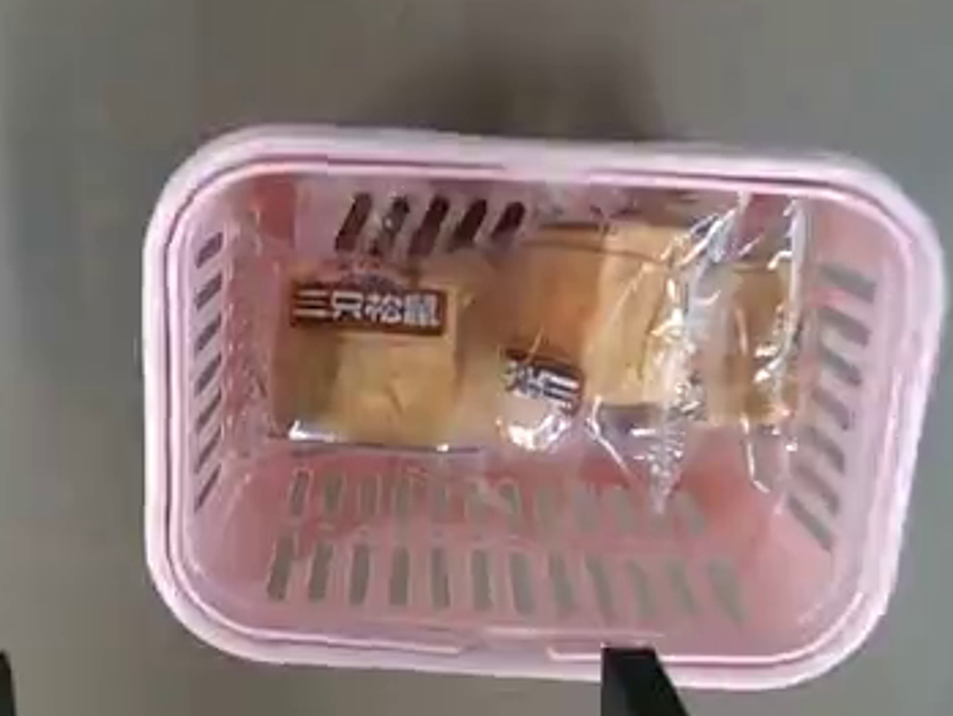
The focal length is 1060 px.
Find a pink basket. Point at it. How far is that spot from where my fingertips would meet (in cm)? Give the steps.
Where the fingertips would meet: at (316, 662), depth ~ 15.6 cm
Pink basket: at (296, 553), depth ~ 45.5 cm
Forward = object depth - fingertip depth = 45.5 - 15.6 = 29.9 cm
Right of the fingertips ~ -2.5 cm
Down from the fingertips ~ 5.8 cm
Straight-line distance = sqrt(forward**2 + right**2 + down**2) = sqrt(29.9**2 + (-2.5)**2 + 5.8**2) = 30.6 cm
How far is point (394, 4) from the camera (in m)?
0.488
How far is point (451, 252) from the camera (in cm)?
47.0
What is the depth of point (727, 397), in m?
0.424
